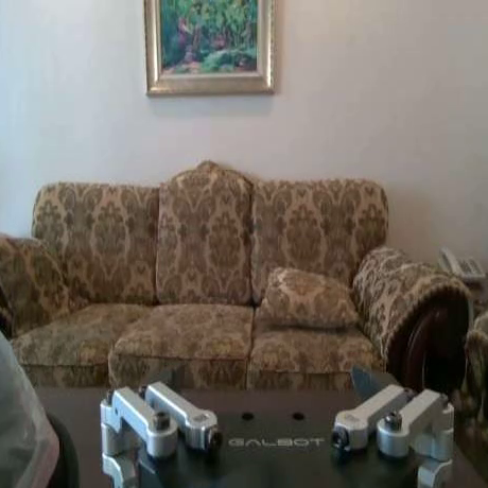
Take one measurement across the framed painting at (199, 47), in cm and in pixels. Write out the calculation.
Physical size ≈ 78.5 cm
Edges: (146, 47), (274, 47)
Size in pixels = 274 - 146 = 128 px
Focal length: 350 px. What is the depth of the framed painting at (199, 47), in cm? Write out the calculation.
Depth = focal length · physical size / size in pixels = 350 · 78.5 / 128 = 214.6 cm
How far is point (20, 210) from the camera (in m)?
2.31
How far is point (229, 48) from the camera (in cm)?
211.2
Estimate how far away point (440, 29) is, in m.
2.04
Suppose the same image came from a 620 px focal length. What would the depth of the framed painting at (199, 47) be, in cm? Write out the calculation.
Depth = focal length · physical size / size in pixels = 620 · 78.5 / 128 = 380.2 cm
